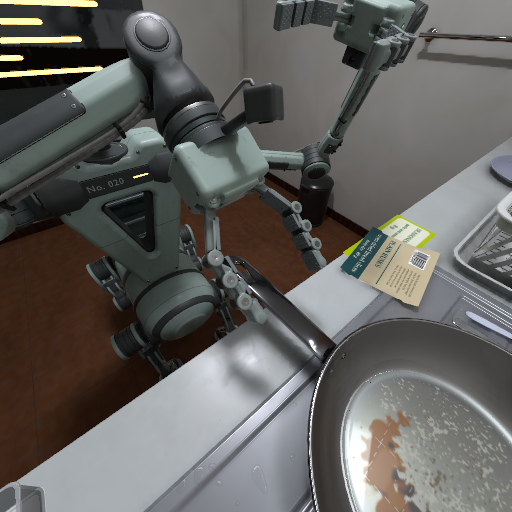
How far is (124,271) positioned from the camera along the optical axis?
81.5 cm

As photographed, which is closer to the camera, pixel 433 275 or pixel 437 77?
pixel 433 275

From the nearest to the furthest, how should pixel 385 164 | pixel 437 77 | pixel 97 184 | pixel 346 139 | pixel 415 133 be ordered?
1. pixel 97 184
2. pixel 437 77
3. pixel 415 133
4. pixel 385 164
5. pixel 346 139

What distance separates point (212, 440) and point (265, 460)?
0.057 meters

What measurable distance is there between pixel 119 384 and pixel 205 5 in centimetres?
248.3

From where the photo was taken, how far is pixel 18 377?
105.5 cm

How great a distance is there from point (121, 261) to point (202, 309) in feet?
0.924

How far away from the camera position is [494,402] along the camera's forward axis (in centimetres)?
24.5

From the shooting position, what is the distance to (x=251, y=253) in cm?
163.6

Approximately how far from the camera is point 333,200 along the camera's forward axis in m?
1.851

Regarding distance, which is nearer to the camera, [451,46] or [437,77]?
[451,46]

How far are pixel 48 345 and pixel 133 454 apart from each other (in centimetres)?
137.0

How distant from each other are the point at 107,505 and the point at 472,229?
71.1 cm

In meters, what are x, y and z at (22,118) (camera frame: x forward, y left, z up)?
(0.168, 0.177, 0.104)

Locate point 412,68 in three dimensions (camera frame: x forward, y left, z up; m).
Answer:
(1.110, -0.783, 0.938)

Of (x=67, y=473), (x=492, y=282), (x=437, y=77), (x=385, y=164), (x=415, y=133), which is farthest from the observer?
(x=385, y=164)

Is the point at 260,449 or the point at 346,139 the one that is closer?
the point at 260,449

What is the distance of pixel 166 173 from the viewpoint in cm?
54.3

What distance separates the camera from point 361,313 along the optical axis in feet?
1.076

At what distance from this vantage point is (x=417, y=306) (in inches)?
13.44

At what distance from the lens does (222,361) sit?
283 mm

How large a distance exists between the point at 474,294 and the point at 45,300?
1912 millimetres

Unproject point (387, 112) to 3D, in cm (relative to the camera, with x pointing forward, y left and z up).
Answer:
(127.6, -75.6, 82.5)
